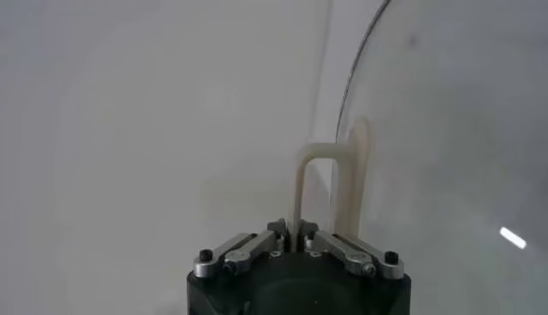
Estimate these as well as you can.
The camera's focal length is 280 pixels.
How far into the scene is the surface at (118, 150), counting from the camera (centimetres)? -> I'd say 47.7 cm.
In the actual world, the surface at (56, 207) is how far from the surface at (278, 142) (centimetres)? -> ~40.9 cm
Estimate depth: the surface at (56, 207). Report lengths in centimetres. -> 49.1 cm.
What depth would a depth sensor at the camera report for the surface at (278, 142) (centimetres)? -> That's 49.4 cm.
Guess how far the surface at (122, 87) is from the lens. Report lengths in centimetres. -> The depth is 45.5 cm.
Tell me the distance from the viewpoint to the surface at (139, 130). Report lengths in centimetres. -> 47.3 cm from the camera.
what is distance of the surface at (113, 100) to the camera
Report lengths in centimetres. -> It's 45.8 cm away.
How far is the surface at (169, 167) from where the picture was taken (centimetres)? -> It's 49.1 cm away.
